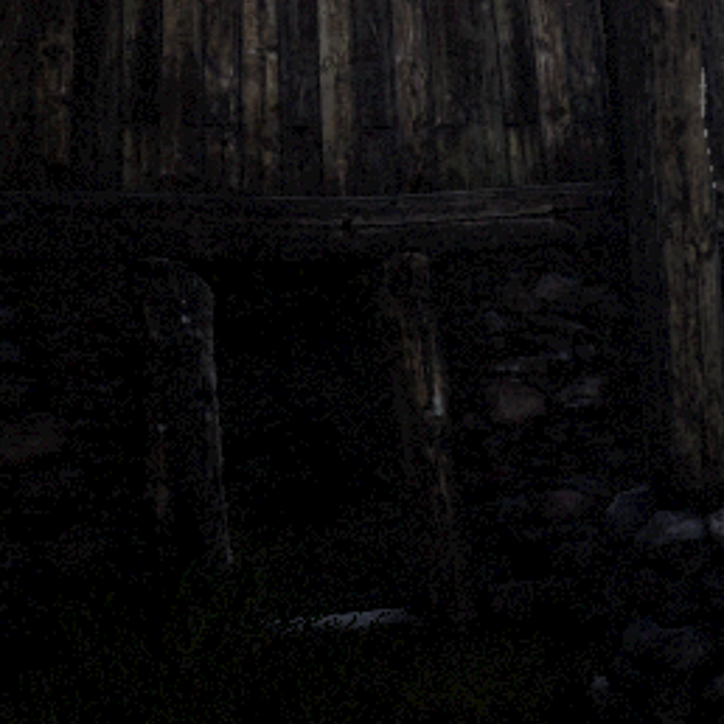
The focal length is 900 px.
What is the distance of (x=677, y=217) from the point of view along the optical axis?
11.5 ft

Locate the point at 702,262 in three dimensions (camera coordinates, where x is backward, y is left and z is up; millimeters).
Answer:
(-3521, -1414, 414)

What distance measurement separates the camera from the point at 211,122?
5863 mm

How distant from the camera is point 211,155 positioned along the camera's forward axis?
5.83 m

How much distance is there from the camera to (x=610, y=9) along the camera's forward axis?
5.92 metres

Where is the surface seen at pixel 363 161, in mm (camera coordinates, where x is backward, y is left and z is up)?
(-5851, -34, 1309)

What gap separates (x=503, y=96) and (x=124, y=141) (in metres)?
2.41

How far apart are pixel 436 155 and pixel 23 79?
2.53 metres

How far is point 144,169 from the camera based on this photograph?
582 centimetres

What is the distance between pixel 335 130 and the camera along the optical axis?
19.2 feet

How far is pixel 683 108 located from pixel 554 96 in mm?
2543

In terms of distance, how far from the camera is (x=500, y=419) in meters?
5.60

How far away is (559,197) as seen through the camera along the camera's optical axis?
5757mm

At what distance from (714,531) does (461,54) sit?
3784mm

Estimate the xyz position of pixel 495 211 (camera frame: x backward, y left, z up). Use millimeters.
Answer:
(-5760, -882, 987)

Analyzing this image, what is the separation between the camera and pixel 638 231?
3666 mm

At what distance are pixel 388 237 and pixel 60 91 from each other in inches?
84.8
